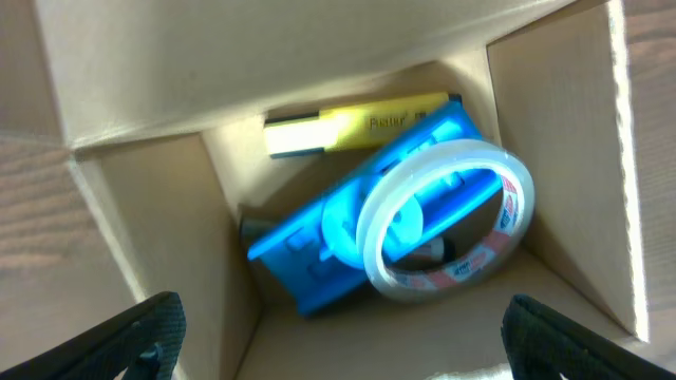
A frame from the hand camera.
Input: Need to align with the box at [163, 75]: what's my horizontal and vertical correction? Report lengths in millimetres.
Output: Left 60 millimetres, then up 56 millimetres
Input: Compute the x-y correction (tool frame, no approach) needed to point the gripper at the tape roll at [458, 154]. Report lengths in millimetres.
Output: Right 52 millimetres, then up 21 millimetres
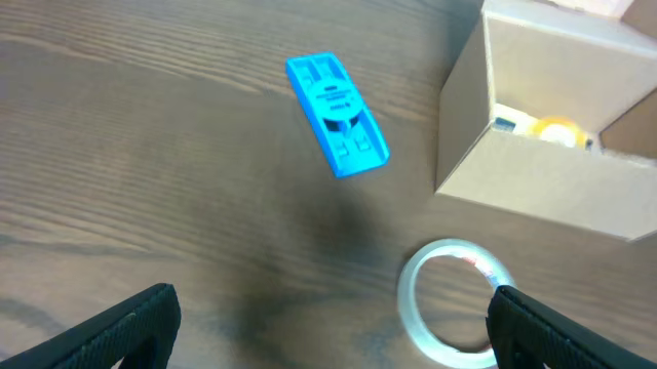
Input: Need to align with the box at [552, 62]: what's my horizontal and vertical correction? Report lengths in millimetres.
Output: Right 213 millimetres, then up 39 millimetres
